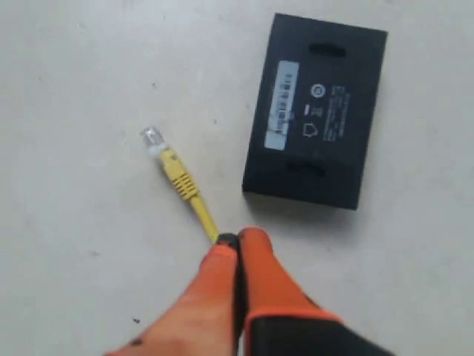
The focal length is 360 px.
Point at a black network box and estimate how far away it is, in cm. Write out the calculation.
Location: (323, 67)
Opposite edges: (299, 199), (329, 23)
Size in pixels = sqrt((329 - 299)**2 + (199 - 23)**2) = 179 px
Real size ~ 8.2 cm
Depth = focal length * real size / size in pixels = 360 * 8.2 / 179 = 16.5 cm
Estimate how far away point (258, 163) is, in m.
0.166
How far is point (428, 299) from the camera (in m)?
0.186
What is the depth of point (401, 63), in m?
0.190
